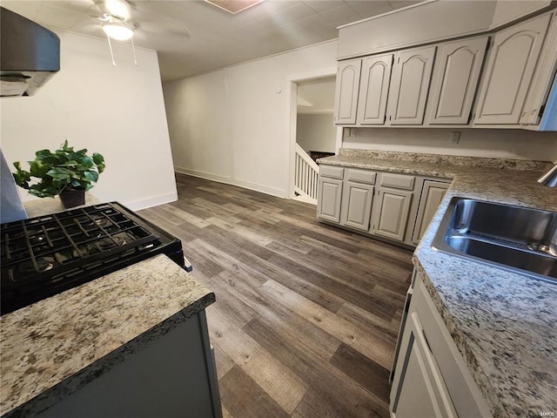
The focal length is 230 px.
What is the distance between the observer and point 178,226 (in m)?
3.20

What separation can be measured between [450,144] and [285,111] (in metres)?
2.39

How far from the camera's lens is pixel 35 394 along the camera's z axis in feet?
1.27

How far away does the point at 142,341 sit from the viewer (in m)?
0.51

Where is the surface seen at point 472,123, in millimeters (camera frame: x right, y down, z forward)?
(1815, -803, 2150)

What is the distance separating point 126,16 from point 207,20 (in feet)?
2.65

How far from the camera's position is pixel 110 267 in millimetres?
711

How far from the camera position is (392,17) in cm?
229

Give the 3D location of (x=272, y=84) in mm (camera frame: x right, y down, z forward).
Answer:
(-95, -2108, 3873)

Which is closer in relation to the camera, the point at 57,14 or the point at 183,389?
the point at 183,389

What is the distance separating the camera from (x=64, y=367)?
43cm

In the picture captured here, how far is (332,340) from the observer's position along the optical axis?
4.98 feet

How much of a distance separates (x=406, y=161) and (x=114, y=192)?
4.09 m

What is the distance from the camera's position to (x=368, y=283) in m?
2.04

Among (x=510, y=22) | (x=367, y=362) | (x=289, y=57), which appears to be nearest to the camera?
(x=367, y=362)

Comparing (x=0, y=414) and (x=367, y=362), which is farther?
(x=367, y=362)

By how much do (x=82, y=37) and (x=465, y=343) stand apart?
175 inches

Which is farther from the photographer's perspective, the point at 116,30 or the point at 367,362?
the point at 116,30

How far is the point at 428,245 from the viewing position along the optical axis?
0.88m

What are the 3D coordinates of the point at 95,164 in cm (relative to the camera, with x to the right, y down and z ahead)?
(-112, -27, 140)

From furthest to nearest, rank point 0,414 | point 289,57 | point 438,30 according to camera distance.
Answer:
1. point 289,57
2. point 438,30
3. point 0,414

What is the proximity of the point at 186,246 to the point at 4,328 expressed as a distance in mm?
2193

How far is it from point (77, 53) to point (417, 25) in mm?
3919
